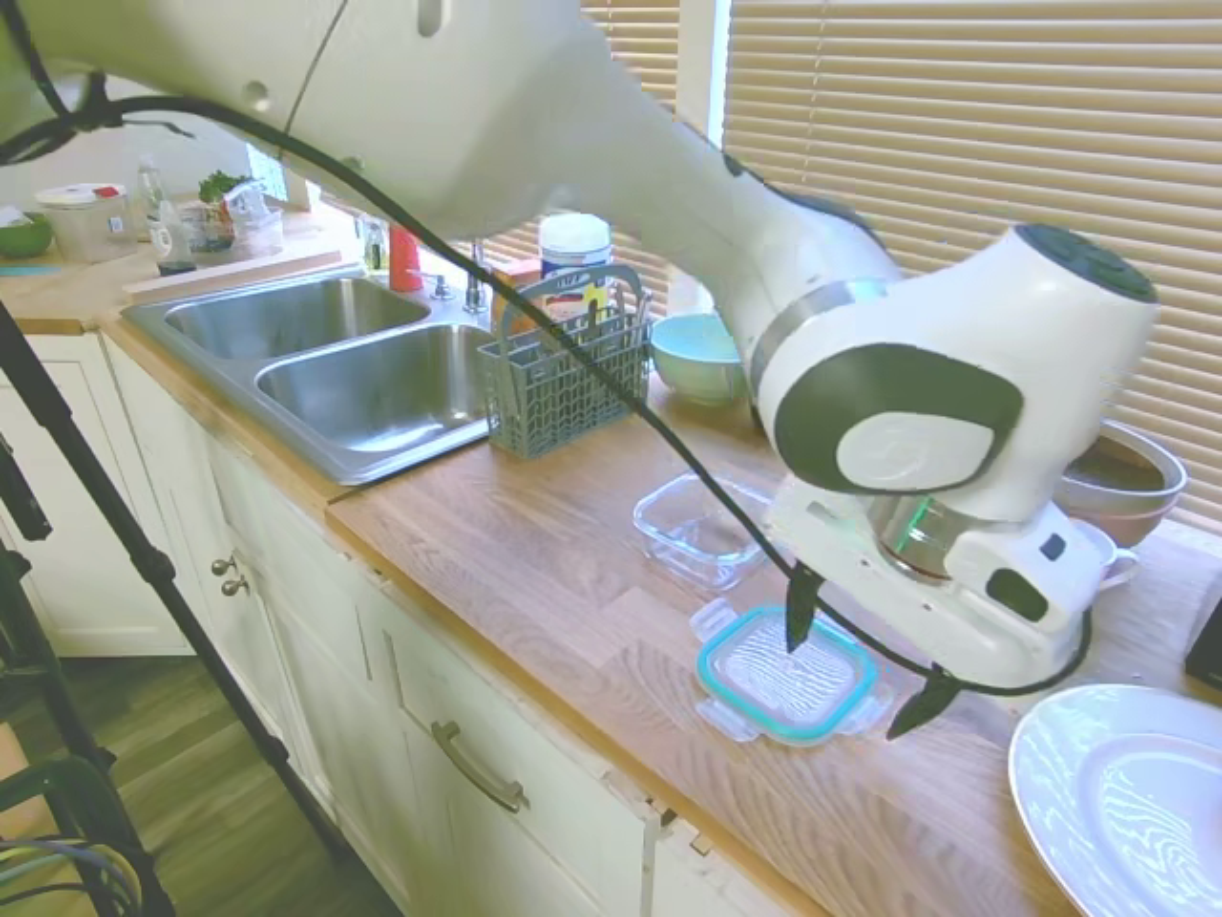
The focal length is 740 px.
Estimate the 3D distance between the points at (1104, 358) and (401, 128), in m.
0.295
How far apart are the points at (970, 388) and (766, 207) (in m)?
0.145
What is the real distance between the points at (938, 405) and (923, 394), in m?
0.008
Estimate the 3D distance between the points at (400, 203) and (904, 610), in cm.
37.4
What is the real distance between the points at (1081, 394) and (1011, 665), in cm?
17.1
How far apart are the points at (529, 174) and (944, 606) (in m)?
0.345
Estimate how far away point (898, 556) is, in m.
0.430
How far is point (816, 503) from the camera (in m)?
0.482
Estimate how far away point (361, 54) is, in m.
0.207
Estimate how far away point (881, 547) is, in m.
0.441
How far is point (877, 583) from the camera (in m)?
0.466
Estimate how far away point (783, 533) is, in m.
0.510
